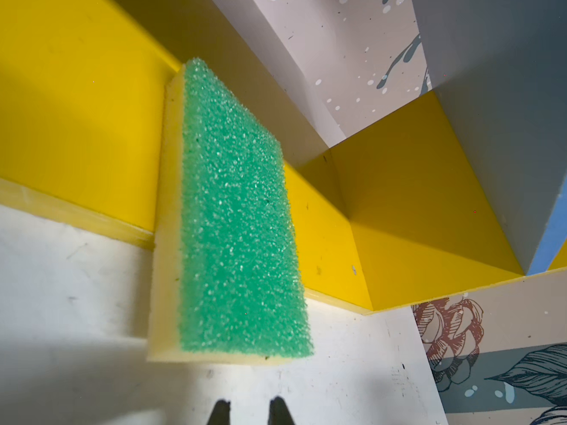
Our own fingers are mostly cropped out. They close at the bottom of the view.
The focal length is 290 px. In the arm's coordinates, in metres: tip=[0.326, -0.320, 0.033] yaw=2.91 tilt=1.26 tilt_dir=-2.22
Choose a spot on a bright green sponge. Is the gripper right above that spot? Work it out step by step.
Bright green sponge: at (240, 227)
Where the gripper would land: (195, 417)
Gap right in the picture ≈ -0.015 m (as if seen from straight overhead; perspective puts the point's pixel right of the landing spot)
Gap up in the picture ≈ 0.057 m
Picture right, in the arm's axes = (cos(yaw), sin(yaw)) = (cos(2.91), sin(2.91)) = (-0.973, 0.230)
Picture up, in the arm's axes = (-sin(yaw), cos(yaw)) = (-0.230, -0.973)
Move = gap right × picture right + gap up × picture up = -0.015 × (-0.973, 0.230) + 0.057 × (-0.230, -0.973) = (0.001, -0.059) m
New position = tip + move = (0.326, -0.320) + (0.001, -0.059) = (0.327, -0.379) m
Distance to move = √(0.001² + (-0.059)²) = 0.059 m
Lined up (within 0.02 m)? 0.059 ≥ 0.02, so no
